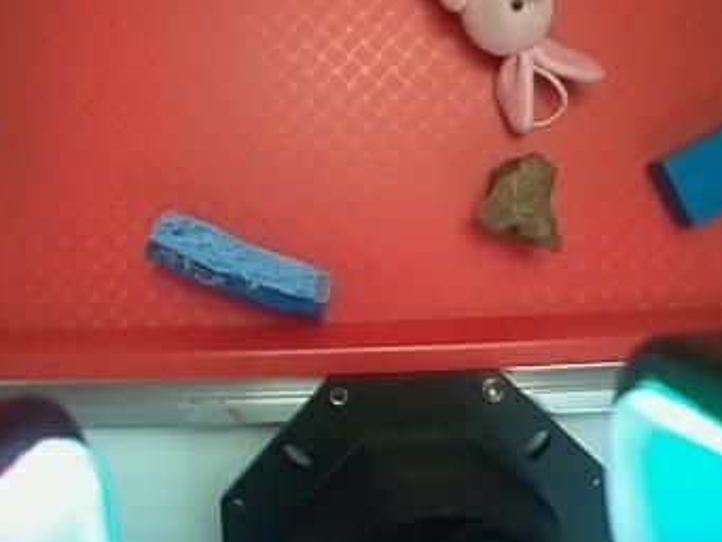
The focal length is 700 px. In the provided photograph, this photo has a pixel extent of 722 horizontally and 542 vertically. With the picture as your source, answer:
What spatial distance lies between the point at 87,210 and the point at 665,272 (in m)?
0.243

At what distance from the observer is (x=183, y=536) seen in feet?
0.990

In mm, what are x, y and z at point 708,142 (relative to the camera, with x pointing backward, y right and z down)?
(-282, 144, -52)

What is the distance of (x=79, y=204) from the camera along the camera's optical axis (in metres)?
0.285

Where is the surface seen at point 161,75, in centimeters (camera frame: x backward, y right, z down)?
(-28.3, -8.3, -8.1)

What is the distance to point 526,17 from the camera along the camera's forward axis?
264 millimetres

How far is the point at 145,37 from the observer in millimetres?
283

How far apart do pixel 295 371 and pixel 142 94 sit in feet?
0.425

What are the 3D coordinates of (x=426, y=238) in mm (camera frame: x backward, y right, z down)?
(-289, 27, -13)

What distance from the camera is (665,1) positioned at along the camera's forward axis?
288mm

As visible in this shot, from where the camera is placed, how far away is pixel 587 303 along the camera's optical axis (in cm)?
29.3

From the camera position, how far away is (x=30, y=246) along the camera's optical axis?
0.938 ft

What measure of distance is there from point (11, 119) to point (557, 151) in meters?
0.229

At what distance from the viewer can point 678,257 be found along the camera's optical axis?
0.963 feet

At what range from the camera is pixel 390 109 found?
0.940 ft

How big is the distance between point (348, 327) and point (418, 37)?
124 mm

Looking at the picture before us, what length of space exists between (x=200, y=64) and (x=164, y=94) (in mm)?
19

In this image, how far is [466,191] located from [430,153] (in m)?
0.022
